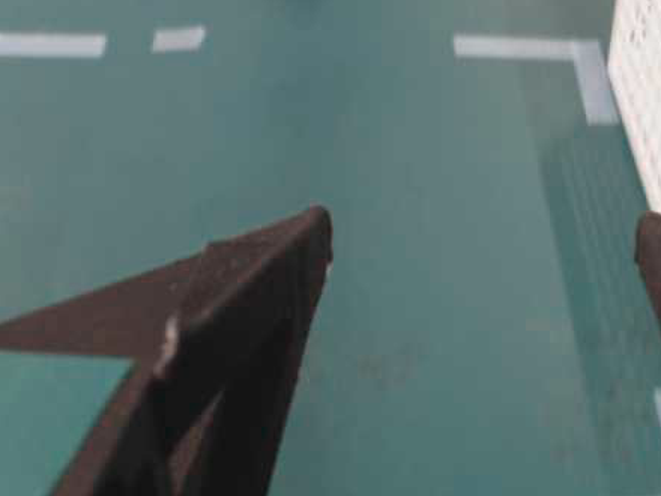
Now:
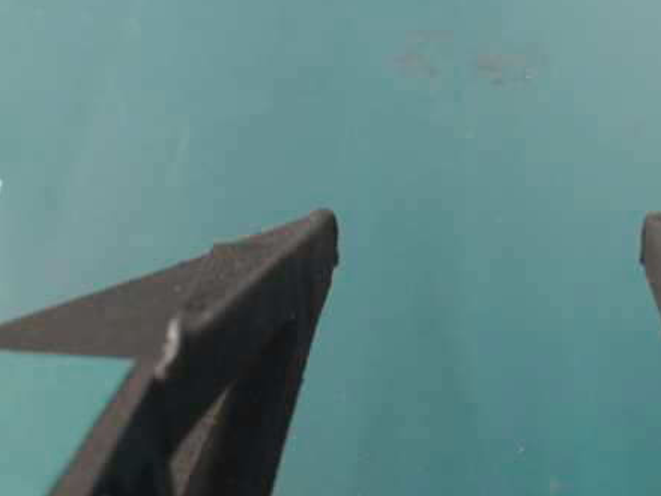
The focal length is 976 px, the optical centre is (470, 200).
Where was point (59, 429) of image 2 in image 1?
on the gripper
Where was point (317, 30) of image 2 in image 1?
hidden
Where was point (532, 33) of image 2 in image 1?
[410, 331]
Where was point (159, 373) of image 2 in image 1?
on the gripper
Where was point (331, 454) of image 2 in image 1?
out of view
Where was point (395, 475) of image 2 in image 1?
out of view
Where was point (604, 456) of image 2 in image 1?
out of view
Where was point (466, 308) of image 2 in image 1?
out of view
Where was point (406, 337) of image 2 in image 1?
out of view
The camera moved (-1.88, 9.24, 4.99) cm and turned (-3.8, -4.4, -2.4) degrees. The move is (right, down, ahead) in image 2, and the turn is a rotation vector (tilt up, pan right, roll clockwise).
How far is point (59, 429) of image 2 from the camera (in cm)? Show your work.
Match in image 1: it moves with the camera, so can't triangulate
Estimated depth ≈ 7.9 cm
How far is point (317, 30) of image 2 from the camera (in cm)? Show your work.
Match in image 1: hidden, so can't triangulate
Estimated depth ≈ 36.7 cm
